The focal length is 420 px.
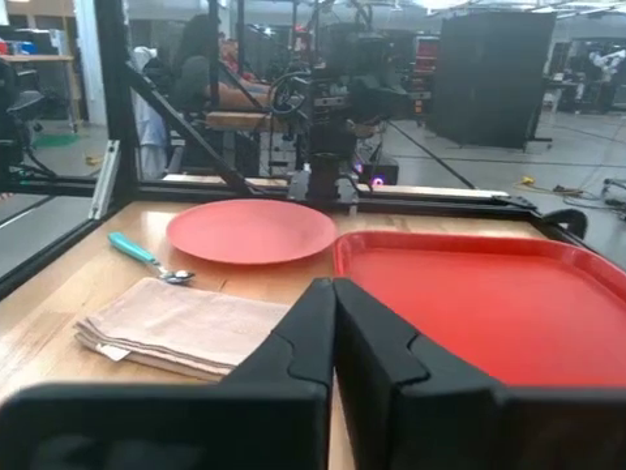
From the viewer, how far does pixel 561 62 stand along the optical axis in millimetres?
4862

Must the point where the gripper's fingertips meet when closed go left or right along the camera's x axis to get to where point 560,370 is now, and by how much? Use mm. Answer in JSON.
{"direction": "right", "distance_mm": 214}

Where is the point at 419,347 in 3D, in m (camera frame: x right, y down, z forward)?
(0.017, 0.019, 0.070)

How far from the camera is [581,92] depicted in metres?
4.91

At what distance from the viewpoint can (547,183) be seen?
3916 mm

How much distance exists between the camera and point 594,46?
4.74 metres

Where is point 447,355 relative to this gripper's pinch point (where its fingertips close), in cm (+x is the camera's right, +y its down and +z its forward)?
(1.7, 0.1, -4.1)

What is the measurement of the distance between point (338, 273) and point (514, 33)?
5059 mm

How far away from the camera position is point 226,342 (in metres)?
0.38

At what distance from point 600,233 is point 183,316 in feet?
12.21

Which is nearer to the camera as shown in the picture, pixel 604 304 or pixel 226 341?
pixel 226 341

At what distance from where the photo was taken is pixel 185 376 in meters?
0.34

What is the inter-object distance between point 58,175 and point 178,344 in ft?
1.78

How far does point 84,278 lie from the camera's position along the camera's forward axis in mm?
476

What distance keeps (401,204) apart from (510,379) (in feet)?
1.40

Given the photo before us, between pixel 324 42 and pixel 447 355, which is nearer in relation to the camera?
pixel 447 355

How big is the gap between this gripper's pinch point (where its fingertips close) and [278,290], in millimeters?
377

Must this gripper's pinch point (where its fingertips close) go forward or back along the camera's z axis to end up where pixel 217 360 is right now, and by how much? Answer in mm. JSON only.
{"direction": "forward", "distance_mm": 237}

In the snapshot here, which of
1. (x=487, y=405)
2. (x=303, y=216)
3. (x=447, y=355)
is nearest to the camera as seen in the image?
(x=487, y=405)

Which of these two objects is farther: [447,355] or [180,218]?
[180,218]

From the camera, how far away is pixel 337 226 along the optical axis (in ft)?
2.24

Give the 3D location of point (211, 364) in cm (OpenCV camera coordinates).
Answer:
(-8.4, 10.7, 34.5)

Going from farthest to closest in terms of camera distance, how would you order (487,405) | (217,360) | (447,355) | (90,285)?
(90,285), (217,360), (447,355), (487,405)

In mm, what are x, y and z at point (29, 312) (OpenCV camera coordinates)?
(-285, 78, 405)

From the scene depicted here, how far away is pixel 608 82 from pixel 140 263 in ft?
19.02

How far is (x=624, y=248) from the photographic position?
3035 millimetres

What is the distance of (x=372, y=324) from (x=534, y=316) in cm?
45.3
